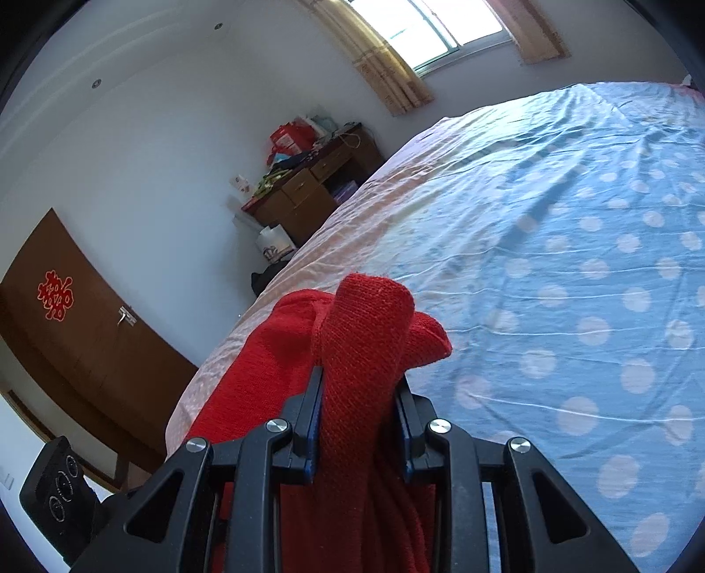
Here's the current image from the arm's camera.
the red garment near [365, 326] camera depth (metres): 0.095
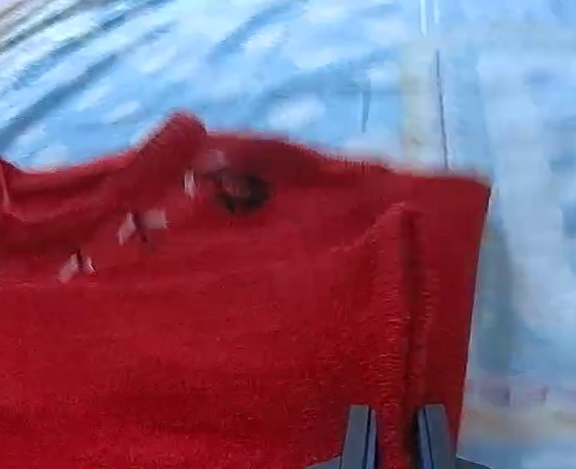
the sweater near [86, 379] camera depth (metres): 0.171
